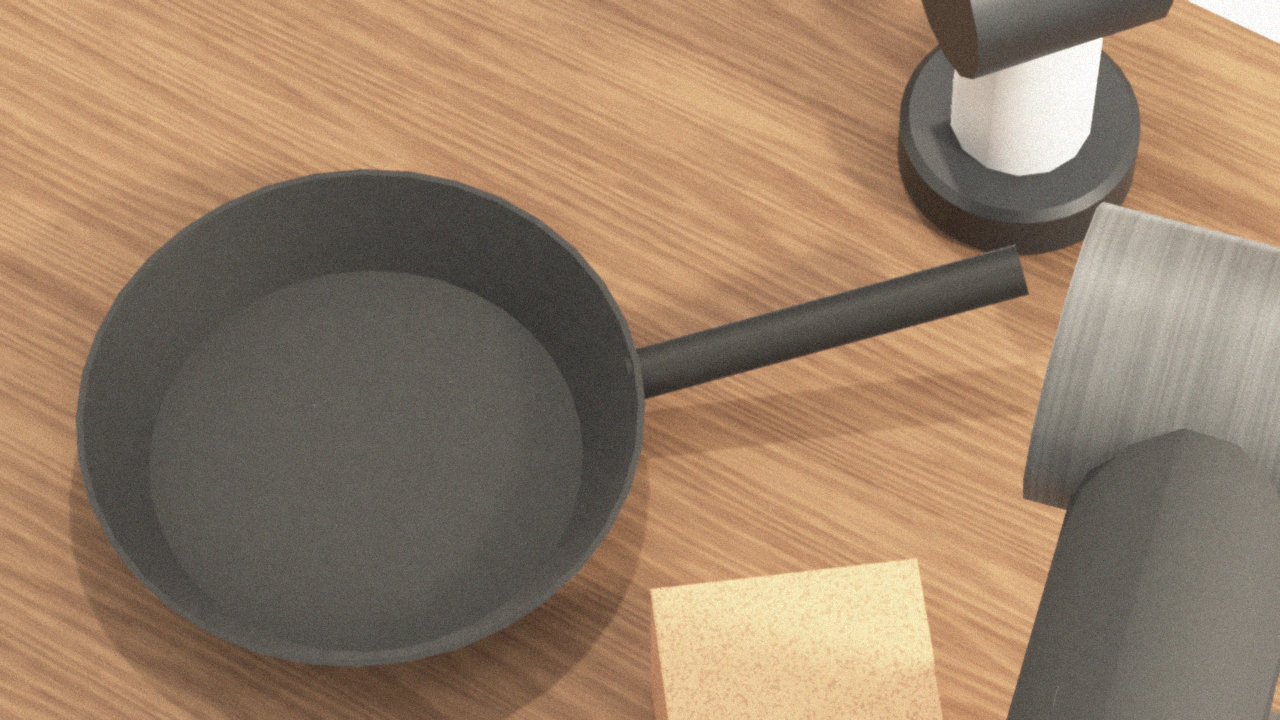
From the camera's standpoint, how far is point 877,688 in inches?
74.91

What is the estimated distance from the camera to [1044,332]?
209.4cm

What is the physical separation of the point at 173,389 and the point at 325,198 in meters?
0.11

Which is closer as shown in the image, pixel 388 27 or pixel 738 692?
pixel 738 692

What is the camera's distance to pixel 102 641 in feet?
6.64

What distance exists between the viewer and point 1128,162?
209.9cm

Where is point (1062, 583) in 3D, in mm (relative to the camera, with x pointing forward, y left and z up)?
(1525, -134, -71)

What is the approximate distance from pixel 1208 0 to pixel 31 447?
106.1 centimetres

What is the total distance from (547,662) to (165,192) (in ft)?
0.95

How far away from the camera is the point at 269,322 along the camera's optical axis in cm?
209.5

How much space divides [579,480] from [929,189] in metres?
0.20

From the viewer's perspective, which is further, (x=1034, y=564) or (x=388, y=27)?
(x=388, y=27)

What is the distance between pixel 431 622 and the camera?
2022mm

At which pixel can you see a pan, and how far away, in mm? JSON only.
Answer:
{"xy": [400, 409], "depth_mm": 2073}

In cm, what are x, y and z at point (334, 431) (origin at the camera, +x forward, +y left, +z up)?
(206.8, 13.1, -3.1)

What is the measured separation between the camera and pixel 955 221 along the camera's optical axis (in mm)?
2101

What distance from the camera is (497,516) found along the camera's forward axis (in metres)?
2.05
